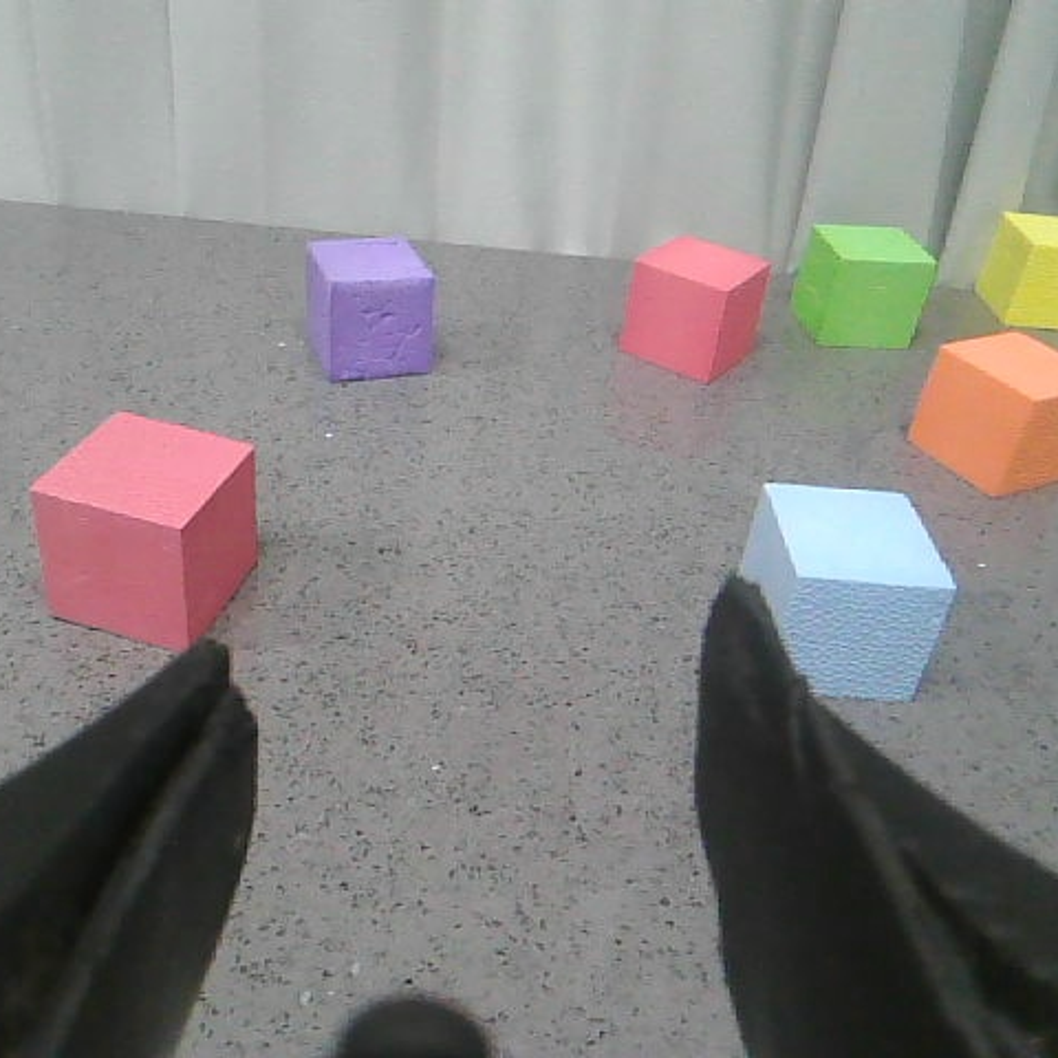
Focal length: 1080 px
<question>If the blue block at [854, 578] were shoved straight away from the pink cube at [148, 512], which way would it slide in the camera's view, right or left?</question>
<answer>Right</answer>
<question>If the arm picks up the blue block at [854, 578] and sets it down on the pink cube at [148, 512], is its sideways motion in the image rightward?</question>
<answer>No</answer>
